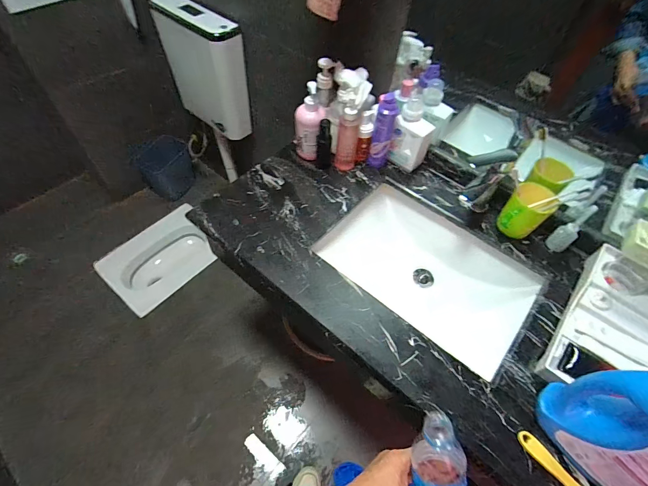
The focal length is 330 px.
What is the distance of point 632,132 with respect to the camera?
36.83 inches

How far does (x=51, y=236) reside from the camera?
130.9cm

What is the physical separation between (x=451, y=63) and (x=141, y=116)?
4.146 ft

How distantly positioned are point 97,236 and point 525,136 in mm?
1594

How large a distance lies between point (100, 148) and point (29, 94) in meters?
0.277

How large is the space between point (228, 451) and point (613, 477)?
1.025 metres

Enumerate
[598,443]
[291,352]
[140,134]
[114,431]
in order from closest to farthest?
[598,443]
[114,431]
[291,352]
[140,134]

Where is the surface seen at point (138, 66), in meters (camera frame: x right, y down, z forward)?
(-0.755, -0.722, 1.353)

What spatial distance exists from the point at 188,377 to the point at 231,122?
2.988 ft

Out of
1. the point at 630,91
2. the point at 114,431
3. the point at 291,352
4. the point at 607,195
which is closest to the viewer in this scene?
the point at 607,195

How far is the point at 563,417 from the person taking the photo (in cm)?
47.9

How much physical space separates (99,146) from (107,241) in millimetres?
401

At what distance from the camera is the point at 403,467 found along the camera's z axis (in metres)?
0.408

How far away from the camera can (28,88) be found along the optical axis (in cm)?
115.8

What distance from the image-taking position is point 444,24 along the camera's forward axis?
1.025m

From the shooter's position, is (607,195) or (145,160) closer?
(607,195)

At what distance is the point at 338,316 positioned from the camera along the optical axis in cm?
62.0

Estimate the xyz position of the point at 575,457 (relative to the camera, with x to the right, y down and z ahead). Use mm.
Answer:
(365, 312, 482)

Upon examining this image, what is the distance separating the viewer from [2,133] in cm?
113.2

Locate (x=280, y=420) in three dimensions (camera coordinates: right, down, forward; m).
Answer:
(-0.151, 0.617, 1.154)

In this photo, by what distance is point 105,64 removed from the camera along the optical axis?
1.288 m

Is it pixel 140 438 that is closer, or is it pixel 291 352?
pixel 140 438
